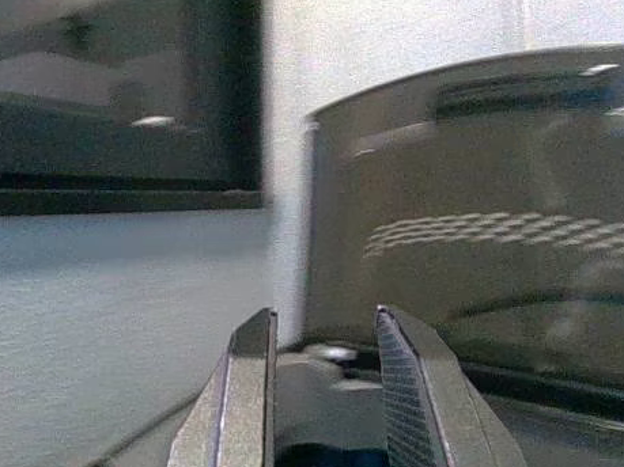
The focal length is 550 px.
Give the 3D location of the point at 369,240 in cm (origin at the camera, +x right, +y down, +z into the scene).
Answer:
(5.9, 0.8, 59.2)

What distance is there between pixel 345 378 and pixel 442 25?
0.495 meters

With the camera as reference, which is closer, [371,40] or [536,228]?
[536,228]

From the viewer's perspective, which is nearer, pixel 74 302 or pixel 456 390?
pixel 456 390

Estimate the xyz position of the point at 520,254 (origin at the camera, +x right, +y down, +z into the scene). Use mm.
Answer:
(191, 20, 526)

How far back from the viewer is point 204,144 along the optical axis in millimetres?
814

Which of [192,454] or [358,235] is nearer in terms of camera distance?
[192,454]

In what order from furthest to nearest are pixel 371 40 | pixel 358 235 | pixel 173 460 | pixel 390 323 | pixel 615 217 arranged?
pixel 371 40, pixel 358 235, pixel 615 217, pixel 390 323, pixel 173 460

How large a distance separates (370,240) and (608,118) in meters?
0.239

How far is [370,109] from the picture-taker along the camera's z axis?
58.0 centimetres

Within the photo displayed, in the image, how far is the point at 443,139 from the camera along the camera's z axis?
0.550 metres

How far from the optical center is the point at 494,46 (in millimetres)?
737

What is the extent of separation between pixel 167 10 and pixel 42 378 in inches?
20.96

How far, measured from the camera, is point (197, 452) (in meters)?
0.072

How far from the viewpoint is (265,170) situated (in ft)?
2.855

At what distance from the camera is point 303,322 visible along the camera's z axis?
63.0 centimetres

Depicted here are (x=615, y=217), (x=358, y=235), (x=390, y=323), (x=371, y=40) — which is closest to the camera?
(x=390, y=323)

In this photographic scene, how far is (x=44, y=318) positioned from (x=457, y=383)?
53.7cm

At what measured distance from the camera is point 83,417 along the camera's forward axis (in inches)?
21.97

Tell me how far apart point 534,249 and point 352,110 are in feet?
0.747

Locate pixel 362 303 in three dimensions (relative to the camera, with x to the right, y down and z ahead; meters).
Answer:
(0.053, 0.075, 0.596)

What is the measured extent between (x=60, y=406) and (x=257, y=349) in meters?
0.534

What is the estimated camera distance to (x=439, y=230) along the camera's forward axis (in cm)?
55.6
